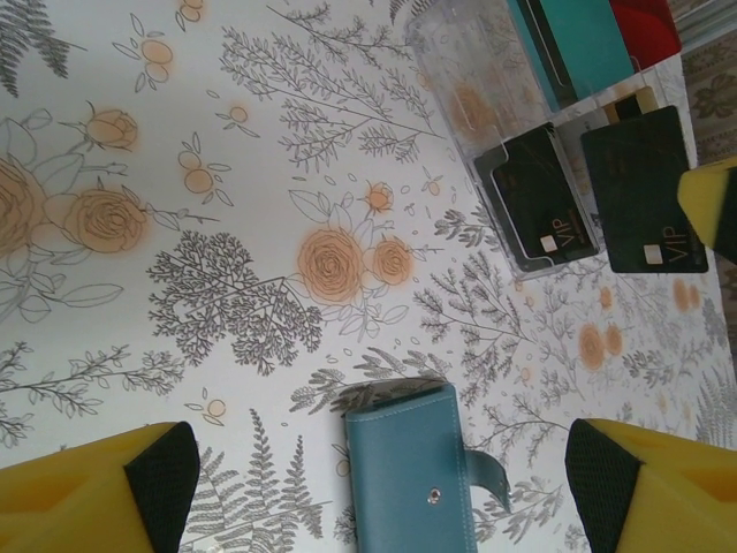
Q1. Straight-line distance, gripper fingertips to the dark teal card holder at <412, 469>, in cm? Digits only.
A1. 15.5

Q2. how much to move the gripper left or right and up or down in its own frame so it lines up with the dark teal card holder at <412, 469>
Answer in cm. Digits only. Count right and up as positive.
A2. (1.9, -11.9)

